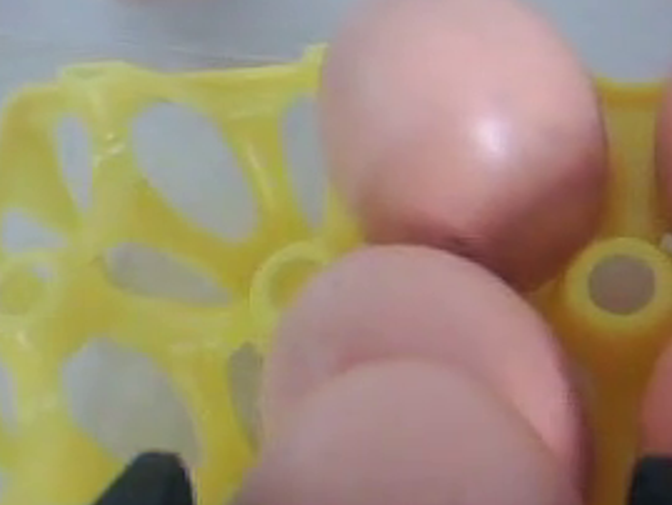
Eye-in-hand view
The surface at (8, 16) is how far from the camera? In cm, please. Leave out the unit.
29.6
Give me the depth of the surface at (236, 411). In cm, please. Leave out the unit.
20.4
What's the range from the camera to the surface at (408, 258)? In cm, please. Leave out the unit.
16.3
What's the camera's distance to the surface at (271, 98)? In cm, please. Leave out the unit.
22.7
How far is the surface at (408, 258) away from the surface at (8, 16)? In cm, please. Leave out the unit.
16.9
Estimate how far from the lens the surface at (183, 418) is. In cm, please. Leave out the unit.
21.4
